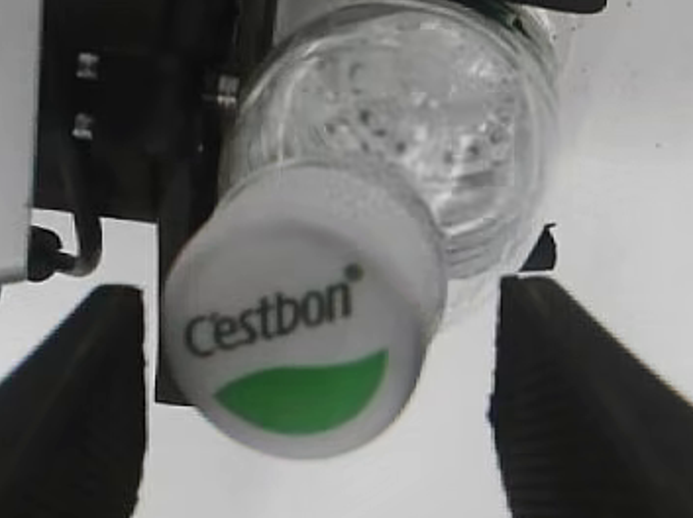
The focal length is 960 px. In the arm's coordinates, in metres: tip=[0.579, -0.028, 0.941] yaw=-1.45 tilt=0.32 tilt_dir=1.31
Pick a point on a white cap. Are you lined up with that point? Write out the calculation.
White cap: at (305, 303)
Going straight down, the gripper lands at: (321, 352)
Gap right in the image: about 0.001 m
Gap up in the image: about 0.012 m
Image right, in the arm's axes = (cos(yaw), sin(yaw)) = (cos(-1.45), sin(-1.45)) = (0.121, -0.993)
Image up, in the arm's axes = (-sin(yaw), cos(yaw)) = (0.993, 0.121)
Move = gap right * image right + gap up * image up = 0.001 * (0.121, -0.993) + 0.012 * (0.993, 0.121) = (0.012, 0.000) m
Target = tip + move = (0.579, -0.028) + (0.012, 0.000) = (0.591, -0.028) m
Length of the move = sqrt(0.012^2 + 0.000^2) = 0.012 m
Lined up (within 0.02 m)? 0.012 < 0.02, so yes
